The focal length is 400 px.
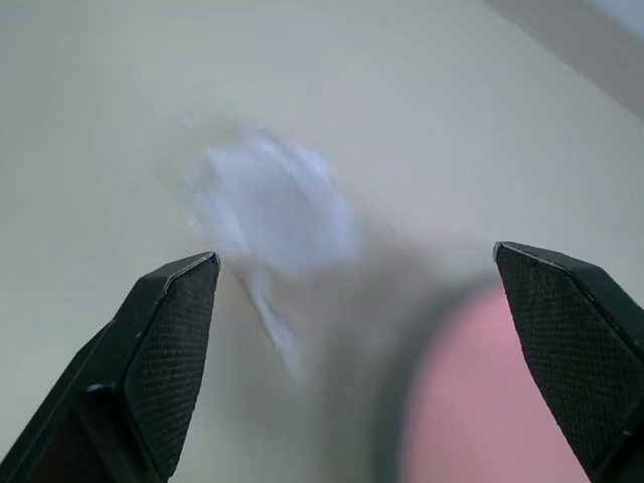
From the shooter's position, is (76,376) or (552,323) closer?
(76,376)

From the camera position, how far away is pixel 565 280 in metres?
0.073

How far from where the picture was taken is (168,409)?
6.8 cm

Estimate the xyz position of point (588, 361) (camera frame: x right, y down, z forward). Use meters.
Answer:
(0.046, 0.020, 0.067)

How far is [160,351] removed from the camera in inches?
2.60

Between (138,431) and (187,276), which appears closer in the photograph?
(138,431)

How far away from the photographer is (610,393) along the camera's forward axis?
62 millimetres

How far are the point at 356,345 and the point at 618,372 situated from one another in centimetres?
13.2

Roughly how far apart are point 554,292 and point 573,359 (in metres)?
0.013

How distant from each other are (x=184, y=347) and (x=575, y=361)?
7.2 centimetres

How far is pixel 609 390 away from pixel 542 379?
0.019 metres

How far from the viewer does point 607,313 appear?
64 mm

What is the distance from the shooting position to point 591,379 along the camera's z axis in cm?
6.6

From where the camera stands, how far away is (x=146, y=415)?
0.061m

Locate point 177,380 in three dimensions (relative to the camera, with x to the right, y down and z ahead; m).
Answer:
(-0.026, 0.026, 0.072)

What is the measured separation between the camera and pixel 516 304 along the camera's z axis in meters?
0.092

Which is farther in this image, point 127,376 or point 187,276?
point 187,276

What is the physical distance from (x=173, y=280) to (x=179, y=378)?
0.018 metres

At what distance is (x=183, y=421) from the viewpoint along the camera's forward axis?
0.075 metres

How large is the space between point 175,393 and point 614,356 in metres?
0.073

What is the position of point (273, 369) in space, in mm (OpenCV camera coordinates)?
(-18, 53, 165)
